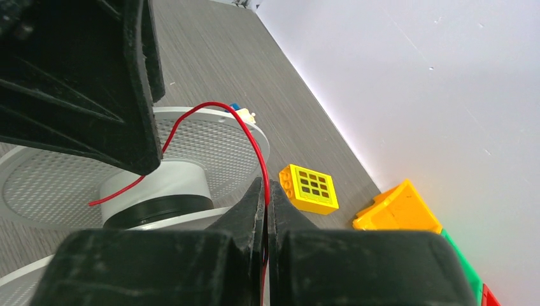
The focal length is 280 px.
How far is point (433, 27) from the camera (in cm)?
53.7
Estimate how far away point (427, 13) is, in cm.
53.8
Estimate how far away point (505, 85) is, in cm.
49.1
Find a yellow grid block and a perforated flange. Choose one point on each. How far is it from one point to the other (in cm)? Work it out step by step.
Yellow grid block: pixel (306, 184), depth ~ 44.7 cm
Perforated flange: pixel (51, 181), depth ~ 16.7 cm
Offset in the image plane ~ 19.4 cm
Depth offset = 44.7 - 16.7 = 28.0 cm
Total distance = sqrt(offset in the image plane**2 + depth offset**2) = sqrt(19.4**2 + 28.0**2) = 34.1 cm
